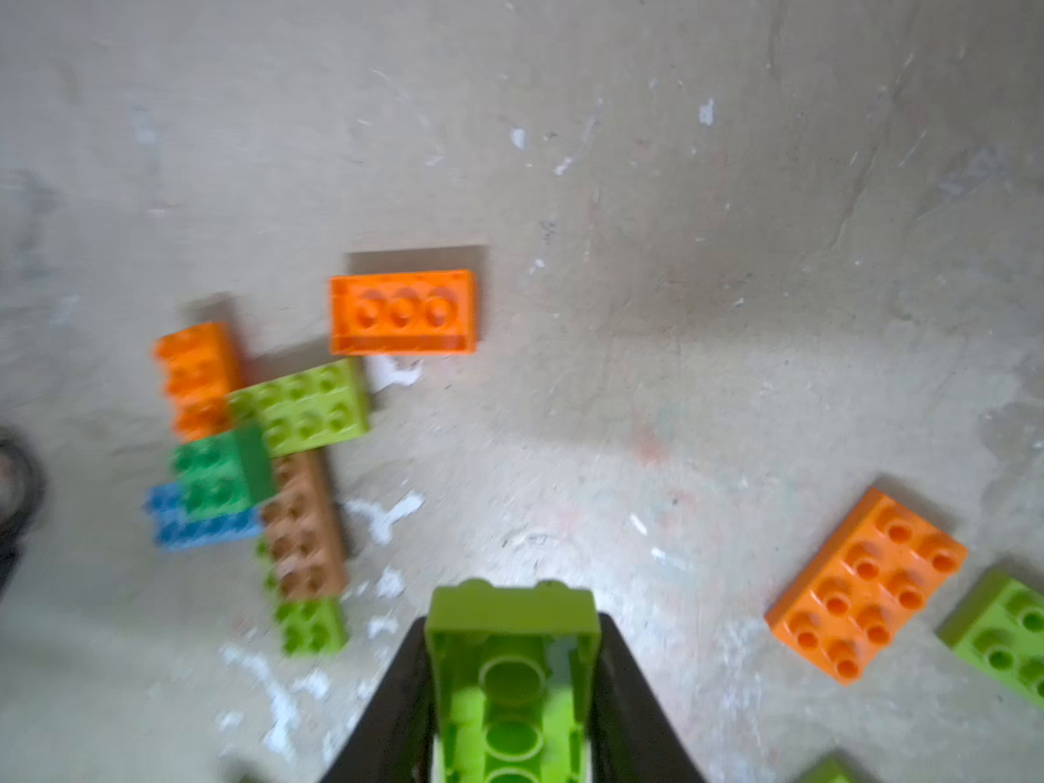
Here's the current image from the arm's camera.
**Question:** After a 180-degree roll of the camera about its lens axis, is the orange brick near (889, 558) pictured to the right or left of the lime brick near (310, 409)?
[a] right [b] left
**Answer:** [b] left

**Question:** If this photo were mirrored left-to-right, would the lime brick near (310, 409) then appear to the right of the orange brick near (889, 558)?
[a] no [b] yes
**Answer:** [b] yes

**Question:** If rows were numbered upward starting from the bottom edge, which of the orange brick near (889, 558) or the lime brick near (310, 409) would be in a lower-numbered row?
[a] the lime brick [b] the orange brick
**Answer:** [b] the orange brick

